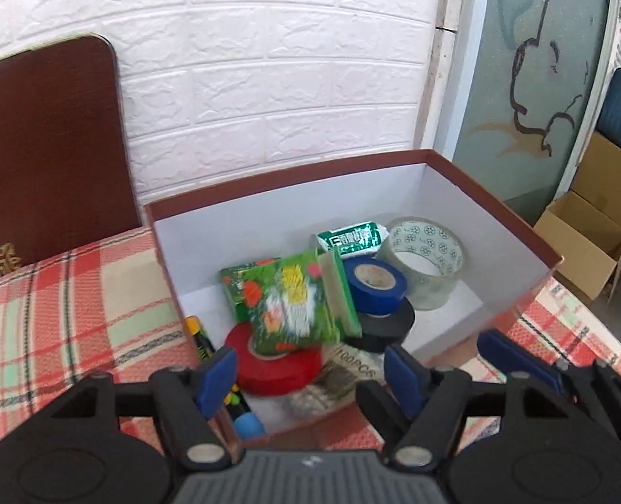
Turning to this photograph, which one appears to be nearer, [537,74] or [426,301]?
[426,301]

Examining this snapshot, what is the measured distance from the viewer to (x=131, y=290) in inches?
11.86

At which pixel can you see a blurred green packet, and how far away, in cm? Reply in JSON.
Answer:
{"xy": [289, 307], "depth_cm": 22.9}

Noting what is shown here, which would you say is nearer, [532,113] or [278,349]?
[278,349]

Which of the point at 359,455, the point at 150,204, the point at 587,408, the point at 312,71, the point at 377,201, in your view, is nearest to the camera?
the point at 359,455

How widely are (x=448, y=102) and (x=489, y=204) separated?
34.9 centimetres

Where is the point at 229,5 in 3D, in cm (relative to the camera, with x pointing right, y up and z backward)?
(-9.0, 28.0, -31.9)

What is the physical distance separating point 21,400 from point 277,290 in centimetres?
24.4

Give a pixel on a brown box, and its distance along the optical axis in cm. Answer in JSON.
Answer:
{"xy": [498, 203], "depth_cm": 29.0}

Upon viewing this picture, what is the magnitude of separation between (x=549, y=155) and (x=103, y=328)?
4.108 ft

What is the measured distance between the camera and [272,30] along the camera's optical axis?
36.5 cm

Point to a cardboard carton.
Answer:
(587,234)

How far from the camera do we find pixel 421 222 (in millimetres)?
349

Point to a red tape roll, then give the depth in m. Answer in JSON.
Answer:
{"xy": [270, 370], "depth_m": 0.226}

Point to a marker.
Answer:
(200,342)

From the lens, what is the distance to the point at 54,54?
0.232 meters

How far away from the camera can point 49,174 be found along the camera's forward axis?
29.4 cm

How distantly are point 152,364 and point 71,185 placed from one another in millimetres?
223

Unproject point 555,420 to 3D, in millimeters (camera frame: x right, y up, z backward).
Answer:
(56, -38, -59)

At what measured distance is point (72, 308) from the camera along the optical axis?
10.96 inches

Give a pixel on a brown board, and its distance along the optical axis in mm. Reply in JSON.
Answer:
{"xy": [35, 153], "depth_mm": 273}

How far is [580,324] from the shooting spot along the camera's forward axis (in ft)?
1.001

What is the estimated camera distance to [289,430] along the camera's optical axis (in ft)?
0.428
